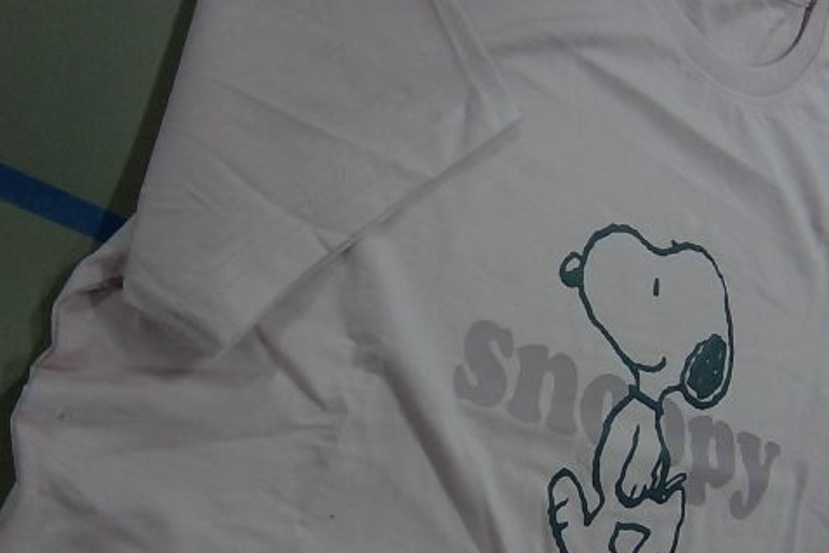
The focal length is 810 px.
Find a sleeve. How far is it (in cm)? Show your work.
Pixel: (336, 86)
Edge pixels: (194, 16), (361, 228)
Size in pixels = √((361 - 194)² + (228 - 16)²) = 270 px
Actual size ≈ 9.0 cm
Distance = focal length × actual size / size in pixels = 810 × 9.0 / 270 = 27.0 cm
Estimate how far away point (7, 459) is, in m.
0.23
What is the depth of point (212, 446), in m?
0.27
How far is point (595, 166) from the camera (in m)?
0.37
